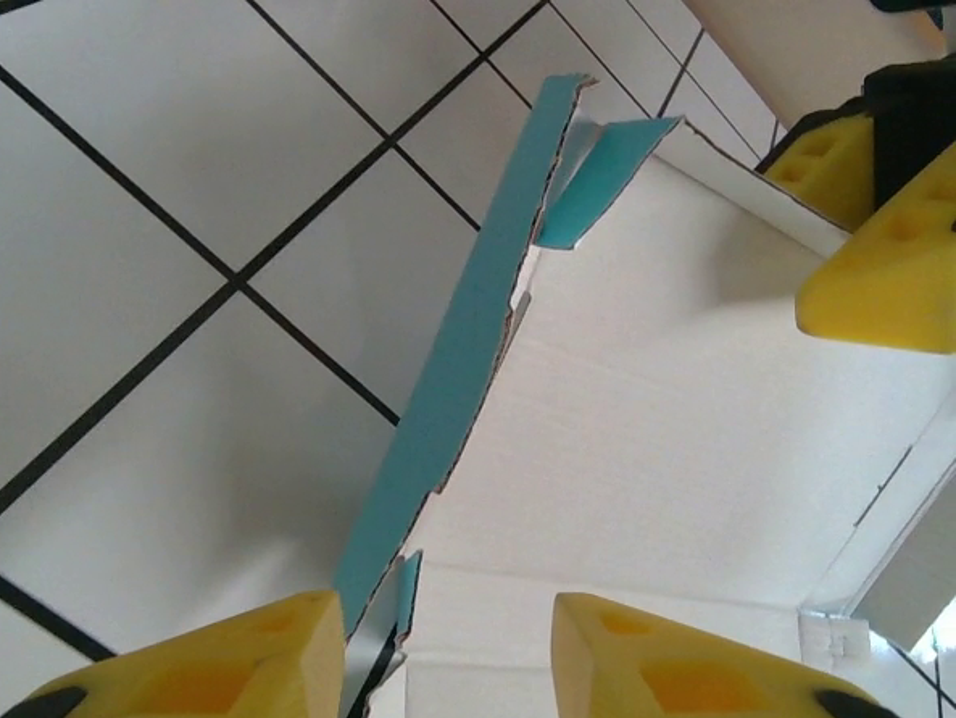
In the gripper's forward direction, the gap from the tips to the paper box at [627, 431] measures 10.2 cm.
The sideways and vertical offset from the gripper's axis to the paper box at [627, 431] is 5.7 cm to the right and 2.6 cm down.
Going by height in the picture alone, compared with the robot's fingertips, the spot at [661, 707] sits lower.
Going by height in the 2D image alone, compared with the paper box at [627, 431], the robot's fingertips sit lower.
